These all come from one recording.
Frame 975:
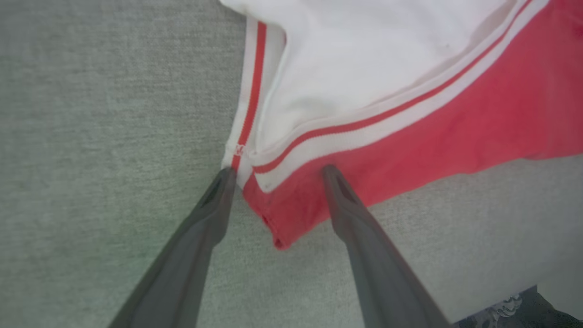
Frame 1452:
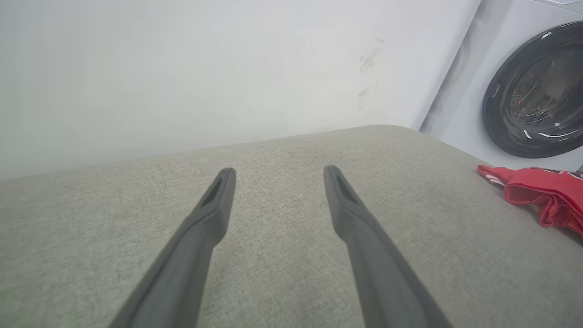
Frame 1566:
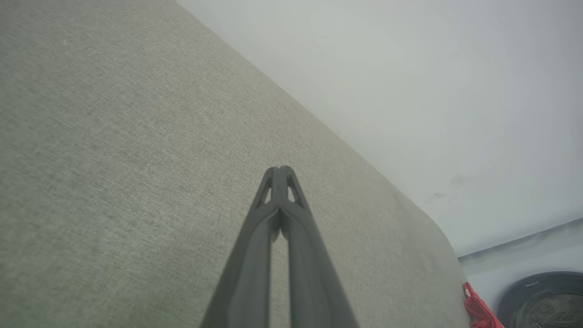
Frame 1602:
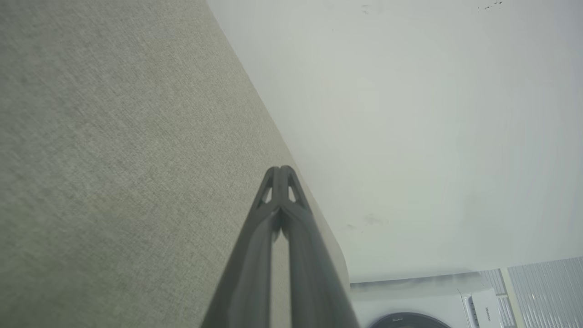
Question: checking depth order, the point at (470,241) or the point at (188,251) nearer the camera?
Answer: the point at (188,251)

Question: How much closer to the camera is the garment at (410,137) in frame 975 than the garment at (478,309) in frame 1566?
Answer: 0.303 metres

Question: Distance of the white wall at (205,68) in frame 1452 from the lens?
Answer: 0.409 metres

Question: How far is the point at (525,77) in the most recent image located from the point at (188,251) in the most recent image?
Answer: 0.840 metres

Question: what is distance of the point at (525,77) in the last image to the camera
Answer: 0.555 metres

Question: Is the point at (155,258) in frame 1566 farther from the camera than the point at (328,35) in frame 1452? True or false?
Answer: false

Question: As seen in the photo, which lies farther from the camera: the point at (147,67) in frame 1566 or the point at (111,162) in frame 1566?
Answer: the point at (147,67) in frame 1566

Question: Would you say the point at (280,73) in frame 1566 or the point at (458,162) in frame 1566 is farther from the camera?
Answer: the point at (458,162) in frame 1566

